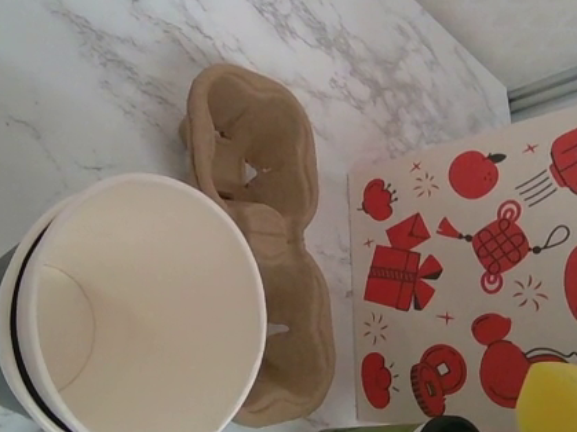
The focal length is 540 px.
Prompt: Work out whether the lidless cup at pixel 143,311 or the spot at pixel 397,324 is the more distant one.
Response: the spot at pixel 397,324

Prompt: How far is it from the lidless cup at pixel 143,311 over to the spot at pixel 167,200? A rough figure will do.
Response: 7 centimeters

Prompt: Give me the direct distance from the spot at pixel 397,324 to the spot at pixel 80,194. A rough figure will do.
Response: 32 centimeters

